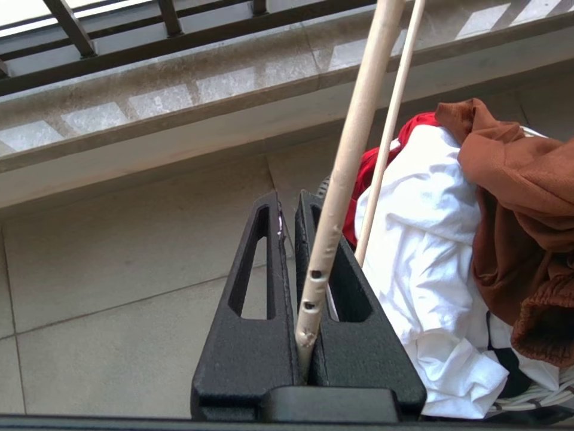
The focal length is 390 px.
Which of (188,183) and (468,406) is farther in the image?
(188,183)

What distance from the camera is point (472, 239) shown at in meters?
0.428

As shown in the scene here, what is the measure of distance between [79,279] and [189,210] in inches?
10.66

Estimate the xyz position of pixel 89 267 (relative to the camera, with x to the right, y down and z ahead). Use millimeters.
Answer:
(-415, 108, 786)

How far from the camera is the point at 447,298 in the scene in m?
0.429

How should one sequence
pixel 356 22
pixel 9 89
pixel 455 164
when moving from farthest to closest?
1. pixel 356 22
2. pixel 9 89
3. pixel 455 164

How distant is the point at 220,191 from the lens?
0.840 metres

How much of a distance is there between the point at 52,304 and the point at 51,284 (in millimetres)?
42

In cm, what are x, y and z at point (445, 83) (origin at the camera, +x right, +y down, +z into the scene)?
(31.5, -26.5, 81.4)

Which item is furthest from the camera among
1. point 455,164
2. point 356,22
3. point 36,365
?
point 36,365

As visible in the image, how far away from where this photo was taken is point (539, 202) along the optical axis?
1.008ft

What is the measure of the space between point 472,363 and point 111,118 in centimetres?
58.2

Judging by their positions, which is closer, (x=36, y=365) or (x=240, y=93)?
(x=240, y=93)

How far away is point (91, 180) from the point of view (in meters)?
0.744

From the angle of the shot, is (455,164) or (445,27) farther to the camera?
(445,27)

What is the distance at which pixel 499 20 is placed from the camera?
2.150 feet

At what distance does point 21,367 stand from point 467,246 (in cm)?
83.2

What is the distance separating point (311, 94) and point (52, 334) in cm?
69.1

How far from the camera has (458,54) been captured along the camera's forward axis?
2.219 ft

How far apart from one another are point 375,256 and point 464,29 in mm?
437

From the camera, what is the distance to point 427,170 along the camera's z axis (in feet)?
1.387

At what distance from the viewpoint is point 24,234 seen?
786mm

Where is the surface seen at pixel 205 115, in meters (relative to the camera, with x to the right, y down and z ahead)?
(-0.131, -0.160, 0.616)
